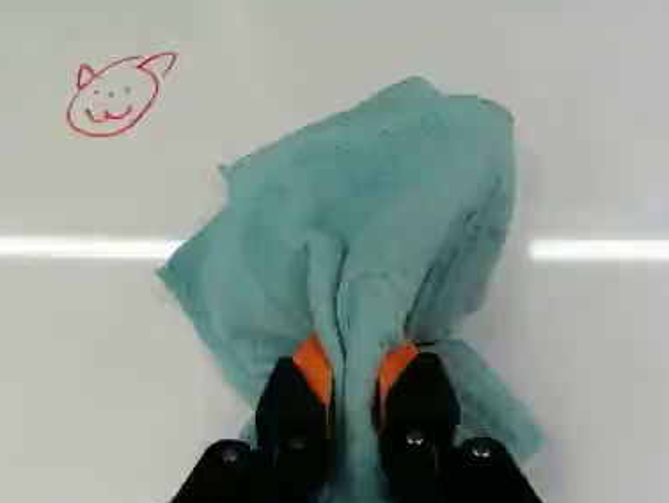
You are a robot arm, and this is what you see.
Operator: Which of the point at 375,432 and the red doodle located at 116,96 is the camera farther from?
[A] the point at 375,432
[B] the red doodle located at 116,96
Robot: [B]
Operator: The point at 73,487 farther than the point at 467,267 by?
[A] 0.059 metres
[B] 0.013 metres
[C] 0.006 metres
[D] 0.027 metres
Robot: [D]
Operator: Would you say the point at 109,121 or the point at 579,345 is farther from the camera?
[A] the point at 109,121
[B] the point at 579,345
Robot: [A]
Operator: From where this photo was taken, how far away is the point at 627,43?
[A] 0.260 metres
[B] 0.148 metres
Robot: [A]
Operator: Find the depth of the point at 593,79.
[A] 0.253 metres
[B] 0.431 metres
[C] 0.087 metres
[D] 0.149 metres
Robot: [A]
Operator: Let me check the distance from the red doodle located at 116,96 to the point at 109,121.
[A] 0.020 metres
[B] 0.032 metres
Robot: [A]
